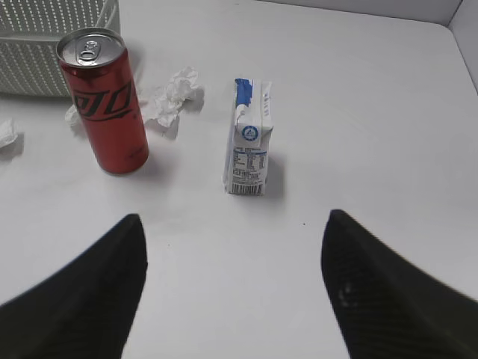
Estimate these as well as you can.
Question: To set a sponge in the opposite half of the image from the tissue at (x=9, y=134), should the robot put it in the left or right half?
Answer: right

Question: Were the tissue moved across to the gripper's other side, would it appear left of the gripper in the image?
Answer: no

